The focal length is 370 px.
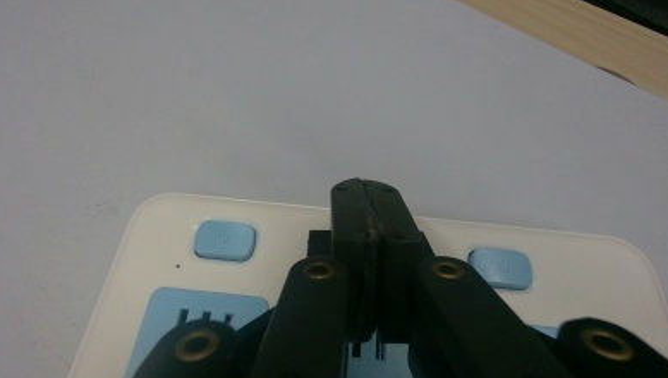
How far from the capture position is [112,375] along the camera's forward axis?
9.5 cm

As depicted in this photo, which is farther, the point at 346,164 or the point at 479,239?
the point at 346,164

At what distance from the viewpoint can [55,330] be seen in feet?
0.414

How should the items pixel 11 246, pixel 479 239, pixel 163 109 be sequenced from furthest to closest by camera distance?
pixel 163 109, pixel 11 246, pixel 479 239

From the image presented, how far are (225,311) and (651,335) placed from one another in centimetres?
12.2

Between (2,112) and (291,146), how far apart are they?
13.7cm

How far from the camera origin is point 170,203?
0.121 m

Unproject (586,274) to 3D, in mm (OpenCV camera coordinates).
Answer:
(79, 26, 116)

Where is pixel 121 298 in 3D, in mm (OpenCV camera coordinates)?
(-61, 31, 105)

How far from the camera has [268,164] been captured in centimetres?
16.6

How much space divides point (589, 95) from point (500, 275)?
0.470ft

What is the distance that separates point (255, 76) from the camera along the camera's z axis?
7.60 inches

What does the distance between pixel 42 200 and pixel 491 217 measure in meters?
0.187

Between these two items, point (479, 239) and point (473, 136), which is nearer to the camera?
point (479, 239)

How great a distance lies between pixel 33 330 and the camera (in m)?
0.126

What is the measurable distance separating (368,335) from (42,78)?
206mm

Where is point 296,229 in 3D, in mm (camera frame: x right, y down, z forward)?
(-12, 13, 118)

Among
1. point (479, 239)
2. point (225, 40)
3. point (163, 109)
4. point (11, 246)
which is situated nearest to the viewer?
point (479, 239)

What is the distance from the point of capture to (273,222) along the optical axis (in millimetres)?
119

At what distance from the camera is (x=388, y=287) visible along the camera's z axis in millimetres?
77

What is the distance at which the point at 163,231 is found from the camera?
11.6 cm

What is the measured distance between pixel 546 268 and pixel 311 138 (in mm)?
108
